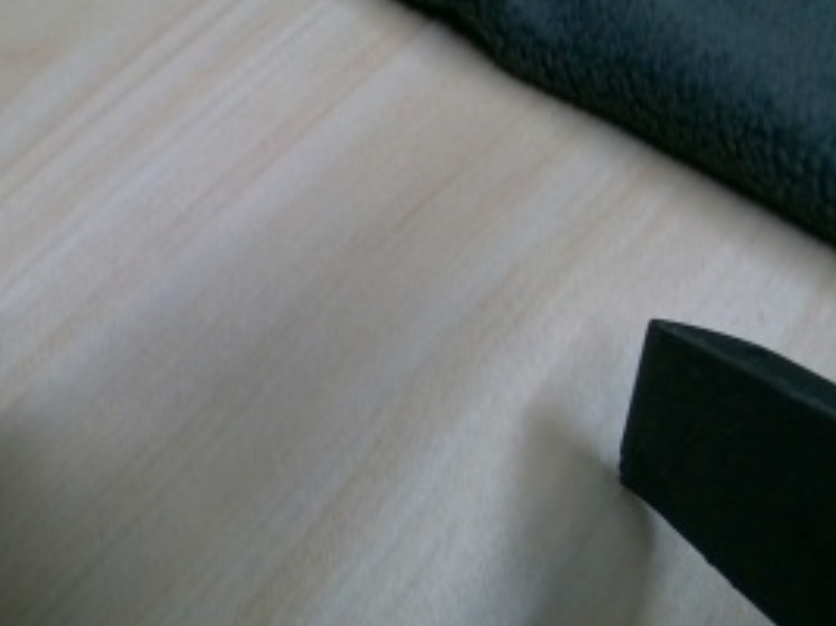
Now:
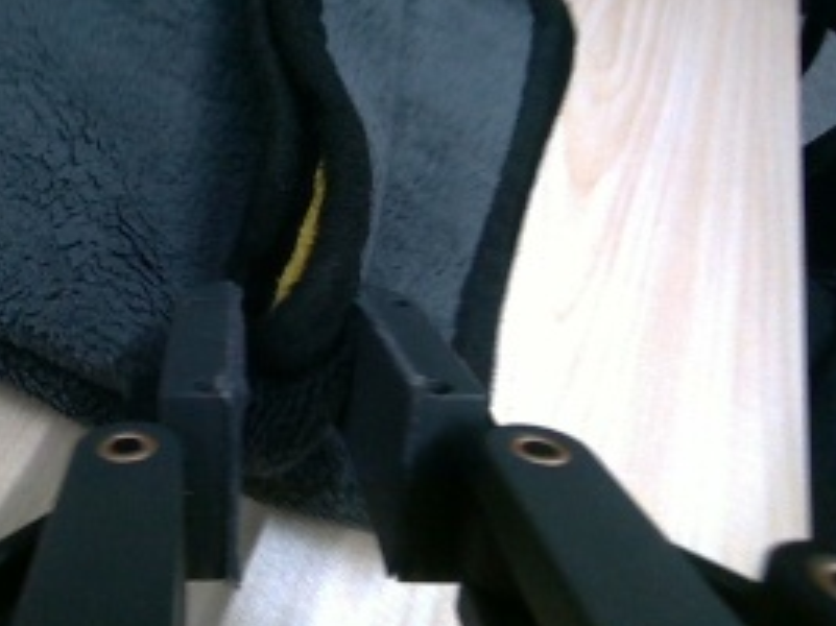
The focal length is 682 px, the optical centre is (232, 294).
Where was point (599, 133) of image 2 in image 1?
out of view
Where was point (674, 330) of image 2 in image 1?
out of view
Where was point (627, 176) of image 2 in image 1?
out of view
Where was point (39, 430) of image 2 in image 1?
[549, 107]
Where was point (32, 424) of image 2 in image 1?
[543, 102]
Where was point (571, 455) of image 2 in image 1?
on the gripper
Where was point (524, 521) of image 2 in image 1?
on the gripper
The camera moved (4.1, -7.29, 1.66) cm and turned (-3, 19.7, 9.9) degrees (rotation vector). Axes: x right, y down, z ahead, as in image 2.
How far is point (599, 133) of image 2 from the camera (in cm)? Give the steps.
Match in image 1: out of view, so can't triangulate
Depth ~ 19.4 cm
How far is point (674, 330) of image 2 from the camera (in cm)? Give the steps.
Match in image 1: out of view, so can't triangulate
Depth ~ 16.8 cm
